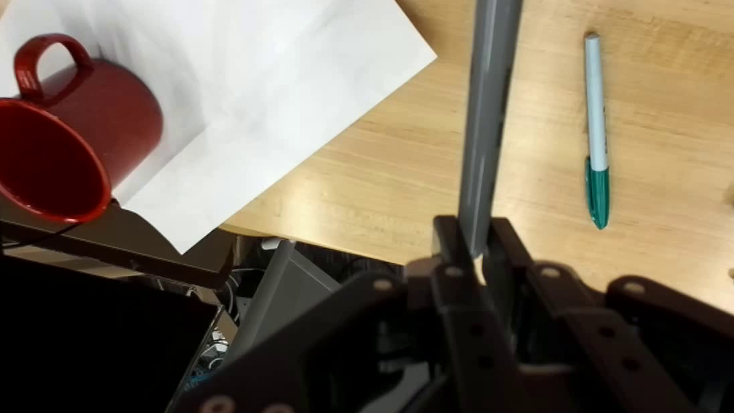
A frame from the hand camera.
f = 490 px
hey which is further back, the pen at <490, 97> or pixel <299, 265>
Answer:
Pixel <299, 265> is further.
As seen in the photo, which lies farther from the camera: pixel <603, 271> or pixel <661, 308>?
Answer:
That would be pixel <603, 271>.
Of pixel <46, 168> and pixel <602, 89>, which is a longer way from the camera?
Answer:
That's pixel <46, 168>.
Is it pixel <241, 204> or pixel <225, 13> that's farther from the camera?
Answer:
It's pixel <241, 204>.
